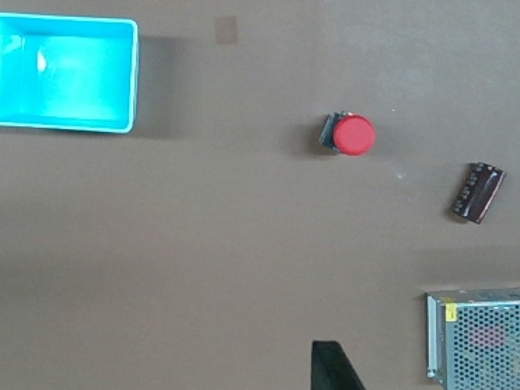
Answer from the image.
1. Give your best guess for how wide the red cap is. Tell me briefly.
Approximately 1.6 in.
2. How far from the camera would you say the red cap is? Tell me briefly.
The red cap sits about 20.2 in away.
